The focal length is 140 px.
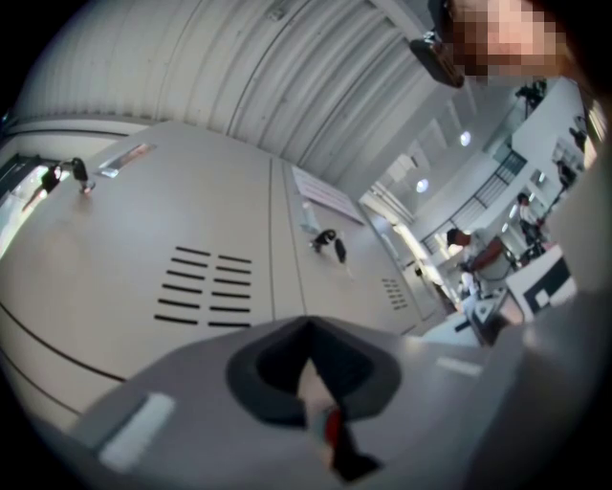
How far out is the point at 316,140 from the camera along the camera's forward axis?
3.996 feet

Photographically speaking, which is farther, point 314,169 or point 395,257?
point 314,169

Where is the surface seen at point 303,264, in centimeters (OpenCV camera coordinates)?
(-0.4, 2.3, 16.3)

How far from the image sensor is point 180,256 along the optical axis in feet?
0.30

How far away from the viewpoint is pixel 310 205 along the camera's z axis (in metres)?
0.27

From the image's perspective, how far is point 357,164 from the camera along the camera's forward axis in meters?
1.36

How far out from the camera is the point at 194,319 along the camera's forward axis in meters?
0.07

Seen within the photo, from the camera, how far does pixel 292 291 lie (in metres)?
0.13

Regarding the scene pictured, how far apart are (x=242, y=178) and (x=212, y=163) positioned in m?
0.06

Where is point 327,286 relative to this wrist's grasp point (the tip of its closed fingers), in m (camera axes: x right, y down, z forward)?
(0.015, -0.005, 0.051)

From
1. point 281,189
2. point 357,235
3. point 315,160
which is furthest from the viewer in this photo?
point 315,160

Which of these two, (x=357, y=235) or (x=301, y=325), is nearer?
(x=301, y=325)

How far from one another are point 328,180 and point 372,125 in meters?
0.76

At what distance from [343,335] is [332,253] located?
0.463 feet

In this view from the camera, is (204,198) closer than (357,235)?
Yes

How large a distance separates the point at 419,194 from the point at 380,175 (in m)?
5.63

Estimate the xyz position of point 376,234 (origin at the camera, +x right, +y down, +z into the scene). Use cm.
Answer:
(19.8, -2.8, 38.9)

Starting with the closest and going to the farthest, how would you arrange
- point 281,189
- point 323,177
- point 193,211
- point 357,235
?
point 193,211 → point 281,189 → point 357,235 → point 323,177

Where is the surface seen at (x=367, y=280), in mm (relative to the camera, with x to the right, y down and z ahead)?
(96, 58, 215)

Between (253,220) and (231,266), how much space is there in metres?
0.07

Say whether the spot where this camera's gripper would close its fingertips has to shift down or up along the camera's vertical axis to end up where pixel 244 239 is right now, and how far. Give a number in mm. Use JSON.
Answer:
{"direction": "up", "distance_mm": 58}

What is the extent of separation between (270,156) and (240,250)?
0.31m

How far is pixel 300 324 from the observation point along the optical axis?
97 millimetres

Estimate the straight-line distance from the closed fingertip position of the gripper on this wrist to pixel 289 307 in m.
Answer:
0.03

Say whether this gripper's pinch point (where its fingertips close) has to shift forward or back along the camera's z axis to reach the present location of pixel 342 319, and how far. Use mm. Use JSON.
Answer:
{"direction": "forward", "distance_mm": 32}

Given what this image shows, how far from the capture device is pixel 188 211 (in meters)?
0.12

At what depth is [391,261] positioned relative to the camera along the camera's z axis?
331 mm
